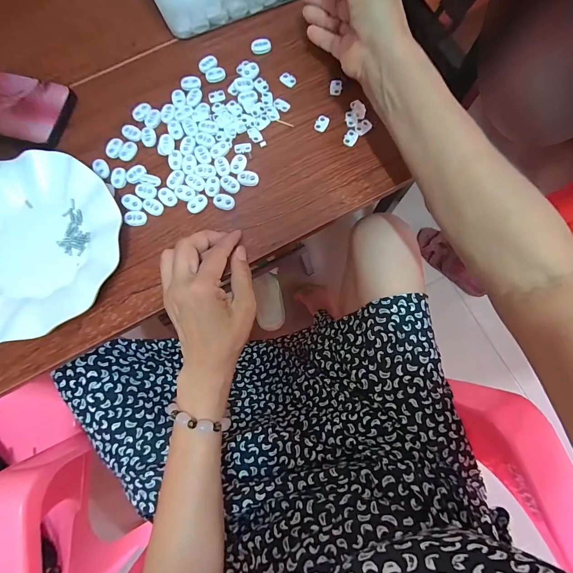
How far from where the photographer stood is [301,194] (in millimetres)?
352

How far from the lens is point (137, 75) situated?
0.392 metres

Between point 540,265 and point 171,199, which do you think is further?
point 171,199

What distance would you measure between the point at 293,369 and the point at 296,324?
360 millimetres

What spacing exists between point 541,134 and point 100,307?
4.125 feet

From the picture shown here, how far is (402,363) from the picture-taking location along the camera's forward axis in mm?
404

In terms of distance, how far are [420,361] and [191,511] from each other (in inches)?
11.60

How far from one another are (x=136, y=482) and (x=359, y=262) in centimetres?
39.7

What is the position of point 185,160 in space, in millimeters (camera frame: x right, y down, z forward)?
(-110, -137, 353)

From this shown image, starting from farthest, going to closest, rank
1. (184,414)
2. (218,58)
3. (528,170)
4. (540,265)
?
(528,170), (218,58), (184,414), (540,265)

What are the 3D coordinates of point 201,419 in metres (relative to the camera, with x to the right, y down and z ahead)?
(-0.074, 0.116, 0.284)

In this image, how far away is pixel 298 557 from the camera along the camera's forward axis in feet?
1.002

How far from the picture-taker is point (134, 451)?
1.306ft

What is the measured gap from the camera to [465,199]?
0.270 metres

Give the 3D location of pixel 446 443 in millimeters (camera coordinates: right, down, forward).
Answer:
(189, 186, 384)

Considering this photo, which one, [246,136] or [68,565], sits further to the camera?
[68,565]

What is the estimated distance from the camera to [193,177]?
0.348m

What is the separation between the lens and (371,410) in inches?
16.29

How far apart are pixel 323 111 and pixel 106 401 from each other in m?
0.440

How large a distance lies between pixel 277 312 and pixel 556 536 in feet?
1.997

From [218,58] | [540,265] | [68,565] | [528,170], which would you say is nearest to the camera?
[540,265]

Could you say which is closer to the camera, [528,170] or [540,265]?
[540,265]

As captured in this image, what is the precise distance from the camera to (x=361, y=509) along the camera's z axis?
32.5 cm
